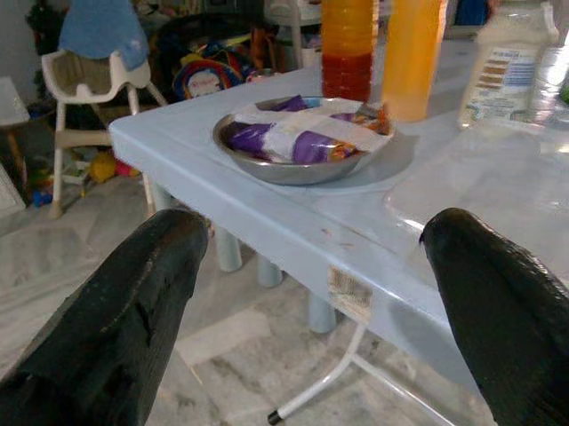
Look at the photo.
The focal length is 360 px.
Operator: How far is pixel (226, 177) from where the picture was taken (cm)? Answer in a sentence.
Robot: Relative to the camera, pixel (226, 177) sits at a depth of 32.0 centimetres.
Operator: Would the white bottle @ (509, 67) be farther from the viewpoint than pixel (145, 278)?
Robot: yes
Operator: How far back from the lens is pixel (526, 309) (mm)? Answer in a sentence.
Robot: From the viewpoint of this photo, pixel (526, 309) is 63 millimetres away.
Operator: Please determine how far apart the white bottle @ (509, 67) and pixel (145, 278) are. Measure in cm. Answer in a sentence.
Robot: The straight-line distance between the white bottle @ (509, 67) and pixel (145, 278) is 36.1 centimetres.
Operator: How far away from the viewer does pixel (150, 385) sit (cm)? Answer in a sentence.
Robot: Pixel (150, 385) appears at a camera distance of 7.0 centimetres.
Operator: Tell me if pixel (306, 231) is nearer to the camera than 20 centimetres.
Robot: no
